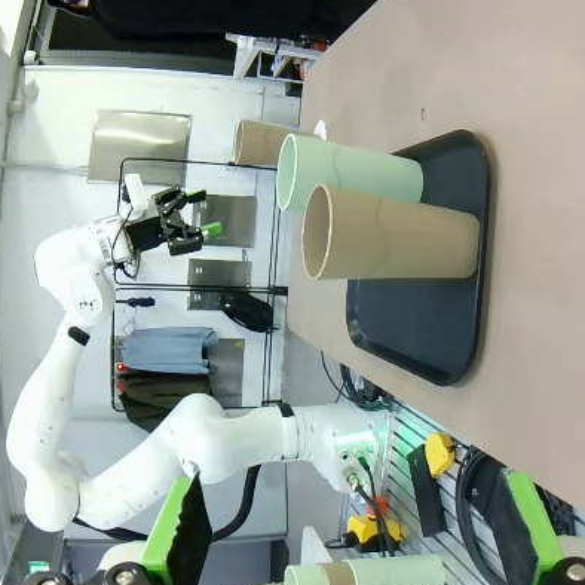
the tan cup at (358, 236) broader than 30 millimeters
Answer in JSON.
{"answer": true}
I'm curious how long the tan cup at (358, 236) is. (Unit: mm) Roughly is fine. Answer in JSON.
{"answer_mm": 168}
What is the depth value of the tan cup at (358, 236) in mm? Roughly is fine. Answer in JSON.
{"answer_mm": 439}
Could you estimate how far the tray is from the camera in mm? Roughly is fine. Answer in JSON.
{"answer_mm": 618}
